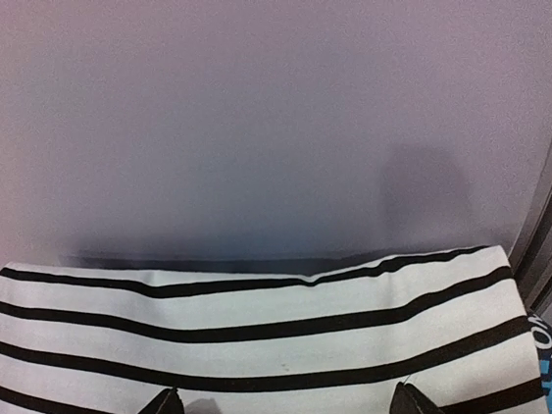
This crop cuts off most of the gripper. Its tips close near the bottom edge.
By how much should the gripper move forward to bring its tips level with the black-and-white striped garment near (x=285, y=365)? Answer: approx. 1.7 cm
